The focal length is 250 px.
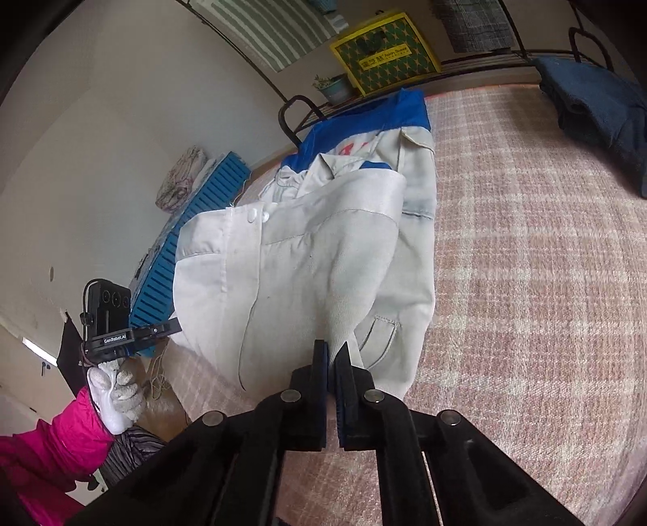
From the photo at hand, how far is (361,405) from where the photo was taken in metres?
0.08

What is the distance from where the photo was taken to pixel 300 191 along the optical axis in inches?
12.54

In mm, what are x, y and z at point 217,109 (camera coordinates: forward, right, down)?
(1545, -886, -1418)

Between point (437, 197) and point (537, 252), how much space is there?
12.2cm

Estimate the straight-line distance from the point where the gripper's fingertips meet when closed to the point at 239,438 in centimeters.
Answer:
7.2

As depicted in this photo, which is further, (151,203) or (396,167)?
(151,203)

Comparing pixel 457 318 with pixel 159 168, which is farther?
pixel 159 168

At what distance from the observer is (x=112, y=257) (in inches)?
75.06

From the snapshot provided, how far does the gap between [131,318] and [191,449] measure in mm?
1874

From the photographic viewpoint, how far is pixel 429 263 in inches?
7.51

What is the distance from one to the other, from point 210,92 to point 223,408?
84.32 inches

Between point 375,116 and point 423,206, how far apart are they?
30.0 centimetres

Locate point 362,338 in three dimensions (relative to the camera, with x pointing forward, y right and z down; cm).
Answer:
(18.8, 2.9, 4.4)

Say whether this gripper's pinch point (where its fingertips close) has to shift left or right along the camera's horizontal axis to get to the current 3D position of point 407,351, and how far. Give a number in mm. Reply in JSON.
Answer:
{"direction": "right", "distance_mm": 58}

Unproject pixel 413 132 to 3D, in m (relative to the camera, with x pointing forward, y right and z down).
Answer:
(0.263, 0.113, -0.190)

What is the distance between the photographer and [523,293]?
139 mm

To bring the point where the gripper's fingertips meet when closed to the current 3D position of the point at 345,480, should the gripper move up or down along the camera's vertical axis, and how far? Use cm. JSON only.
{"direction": "down", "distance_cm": 11.6}

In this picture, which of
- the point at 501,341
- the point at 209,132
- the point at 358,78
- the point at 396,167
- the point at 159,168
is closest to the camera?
the point at 501,341

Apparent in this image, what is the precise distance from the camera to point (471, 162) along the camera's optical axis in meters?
0.22

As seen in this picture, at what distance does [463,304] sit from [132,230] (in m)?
2.97

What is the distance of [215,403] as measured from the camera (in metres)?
0.28

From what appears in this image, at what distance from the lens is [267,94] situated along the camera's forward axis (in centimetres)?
136.6

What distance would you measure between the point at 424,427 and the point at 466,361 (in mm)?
102

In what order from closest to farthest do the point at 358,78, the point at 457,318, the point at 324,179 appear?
1. the point at 457,318
2. the point at 324,179
3. the point at 358,78

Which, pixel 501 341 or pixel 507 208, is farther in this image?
pixel 507 208

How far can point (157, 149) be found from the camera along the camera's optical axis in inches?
79.91

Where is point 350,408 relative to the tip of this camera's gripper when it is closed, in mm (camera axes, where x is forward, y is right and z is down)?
(-53, 8, 7)
